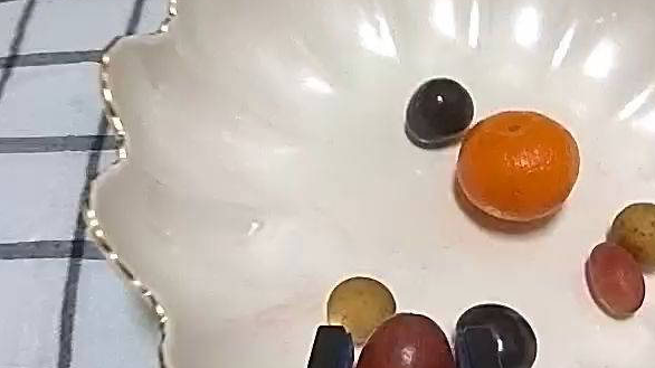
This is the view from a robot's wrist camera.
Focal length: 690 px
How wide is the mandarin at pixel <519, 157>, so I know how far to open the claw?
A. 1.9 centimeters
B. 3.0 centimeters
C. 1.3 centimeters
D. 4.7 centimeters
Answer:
D. 4.7 centimeters
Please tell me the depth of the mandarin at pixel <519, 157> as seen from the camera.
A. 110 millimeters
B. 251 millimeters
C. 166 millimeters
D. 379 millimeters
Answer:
B. 251 millimeters
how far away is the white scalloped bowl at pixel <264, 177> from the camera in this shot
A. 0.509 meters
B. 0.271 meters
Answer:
B. 0.271 meters
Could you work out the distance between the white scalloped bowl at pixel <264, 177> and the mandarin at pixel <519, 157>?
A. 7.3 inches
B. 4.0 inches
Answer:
B. 4.0 inches
